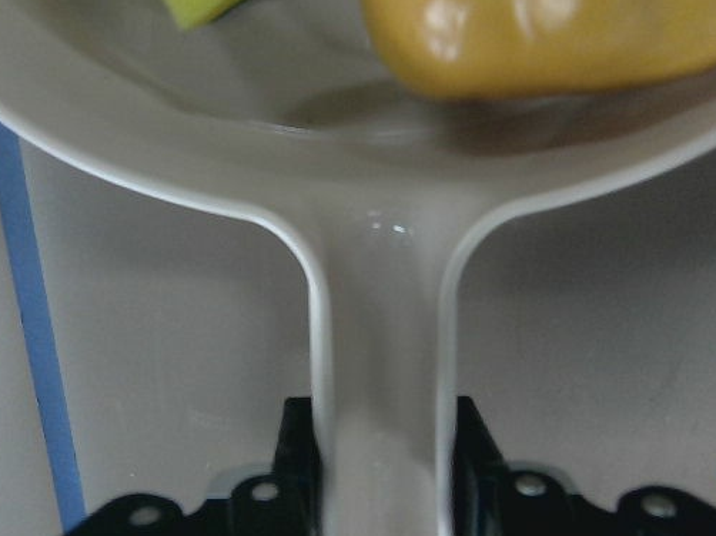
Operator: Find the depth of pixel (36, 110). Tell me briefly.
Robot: From the lens, pixel (36, 110) is about 13.9 cm away.
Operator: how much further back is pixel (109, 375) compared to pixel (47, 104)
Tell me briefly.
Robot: How much farther pixel (109, 375) is than pixel (47, 104) from the camera: 7.5 cm.
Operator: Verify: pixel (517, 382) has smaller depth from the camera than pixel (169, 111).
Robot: no
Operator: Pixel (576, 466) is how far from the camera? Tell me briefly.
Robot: The estimated depth of pixel (576, 466) from the camera is 23.5 cm.
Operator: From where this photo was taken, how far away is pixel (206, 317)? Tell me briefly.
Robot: The distance between the lens and pixel (206, 317) is 21.3 cm.
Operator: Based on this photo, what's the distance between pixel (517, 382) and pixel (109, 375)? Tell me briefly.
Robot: In the real scene, pixel (517, 382) and pixel (109, 375) are separated by 13.6 cm, point to point.
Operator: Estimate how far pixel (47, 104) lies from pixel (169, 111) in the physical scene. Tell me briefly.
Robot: The direct distance between pixel (169, 111) and pixel (47, 104) works out to 3.8 cm.
